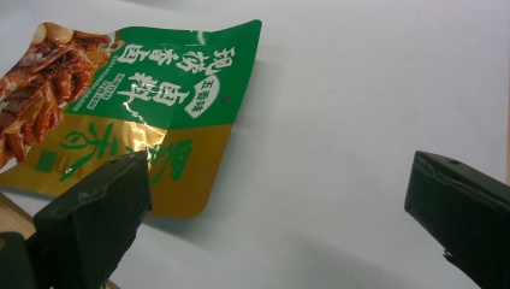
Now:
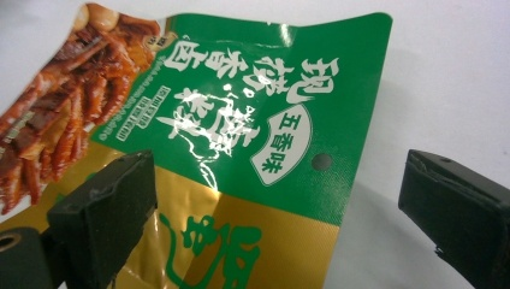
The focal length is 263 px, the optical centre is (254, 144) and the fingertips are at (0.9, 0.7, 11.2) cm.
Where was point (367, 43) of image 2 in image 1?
[249, 37]
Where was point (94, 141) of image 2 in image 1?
[69, 112]
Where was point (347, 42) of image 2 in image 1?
[238, 38]
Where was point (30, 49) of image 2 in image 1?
out of view
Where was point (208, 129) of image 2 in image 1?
[155, 95]
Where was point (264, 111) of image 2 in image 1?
[191, 82]
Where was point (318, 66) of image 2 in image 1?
[223, 53]
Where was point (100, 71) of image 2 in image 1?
[64, 69]
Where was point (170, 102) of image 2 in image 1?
[125, 82]
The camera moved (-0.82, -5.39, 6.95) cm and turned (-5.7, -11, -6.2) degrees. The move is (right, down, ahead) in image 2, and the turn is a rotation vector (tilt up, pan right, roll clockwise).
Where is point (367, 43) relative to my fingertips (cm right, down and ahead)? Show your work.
In image 1: (249, 37)
Lens distortion: small
With the camera's turn undone = (249, 37) rotated by (5.7, 11, 6.2) degrees = (315, 6)
Disparity in x = 315 − 367 = -52 px
Pixels from centre = 315 − 254 = 61 px
Depth = (focal length × move right − pixels from centre × move ahead) / disparity = (263 × (-0.82) − 61 × 6.95) / (-52) = (-215.66 − 423.95) / (-52) = -639.61 / (-52) = 12.3 cm
Right of the camera = (x − centre x) × depth / focal length = (367 − 254) × 12.3 / 263 = 5.3 cm
Down from the camera = (y − centre y) × depth / focal length = (43 − 144) × 12.3 / 263 = -4.7 cm
Offset = (right, down, depth) − fingertips = (5.3, -4.7, 12.3) − (0.9, 0.7, 11.2) = (4.4, -5.4, 1.1) cm
Between the fingers? no
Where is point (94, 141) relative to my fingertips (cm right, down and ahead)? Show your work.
In image 1: (69, 112)
Lens distortion: small
With the camera's turn undone = (69, 112) rotated by (5.7, 11, 6.2) degrees = (139, 74)
Disparity in y = 74 − 141 = -67 px
Pixels from centre = 74 − 144 = -70 px
Depth = (focal length × move down − pixels from centre × move ahead) / disparity = (263 × (-5.39) − (-70) × 6.95) / (-67) = (-1417.57 − (-486.5)) / (-67) = -931.07 / (-67) = 13.9 cm
Right of the camera ≈ -8.6 cm
Down from the camera ≈ -0.1 cm
Offset = (right, down, depth) − fingertips = (-8.6, -0.1, 13.9) − (0.9, 0.7, 11.2) = (-9.5, -0.8, 2.7) cm
Between the fingers? no
